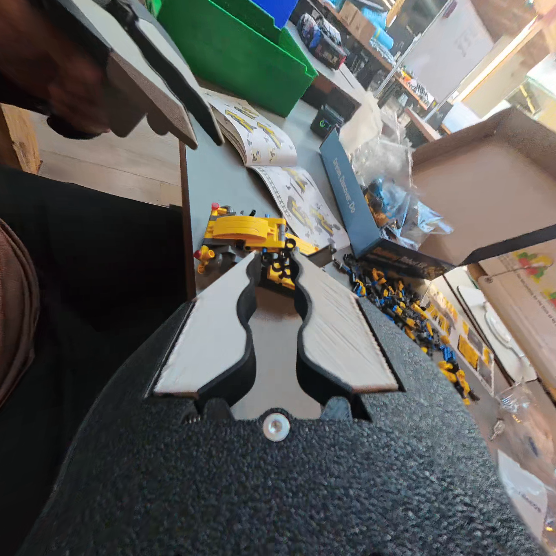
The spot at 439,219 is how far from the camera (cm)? 48.2cm
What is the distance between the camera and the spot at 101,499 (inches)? 1.6in
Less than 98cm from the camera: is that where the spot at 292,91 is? yes
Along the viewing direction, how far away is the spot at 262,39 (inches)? 15.8in
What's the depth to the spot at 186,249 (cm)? 24.7cm
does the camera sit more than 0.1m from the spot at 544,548 yes
